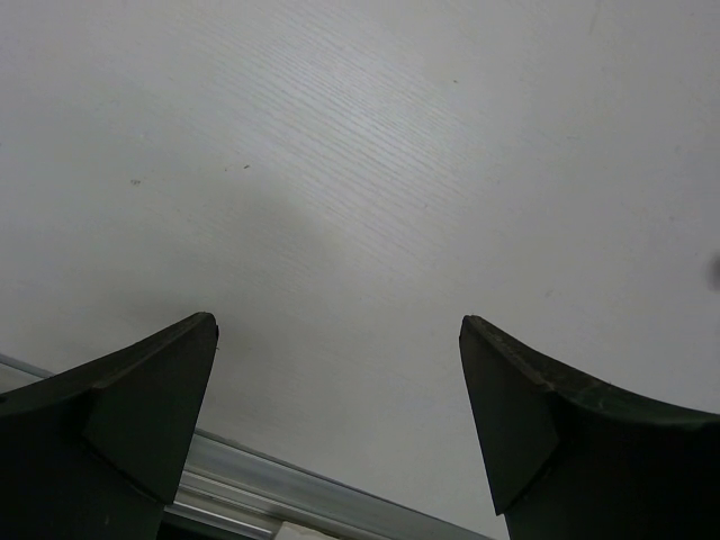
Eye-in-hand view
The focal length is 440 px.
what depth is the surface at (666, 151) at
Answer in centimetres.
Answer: 33.6cm
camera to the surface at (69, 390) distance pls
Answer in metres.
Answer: 0.082m
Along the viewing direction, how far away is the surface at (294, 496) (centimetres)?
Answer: 32.7cm
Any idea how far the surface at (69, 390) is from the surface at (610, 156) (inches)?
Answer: 14.4in
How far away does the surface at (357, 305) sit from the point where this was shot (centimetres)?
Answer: 31.0cm
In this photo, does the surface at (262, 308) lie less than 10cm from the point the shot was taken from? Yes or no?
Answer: No
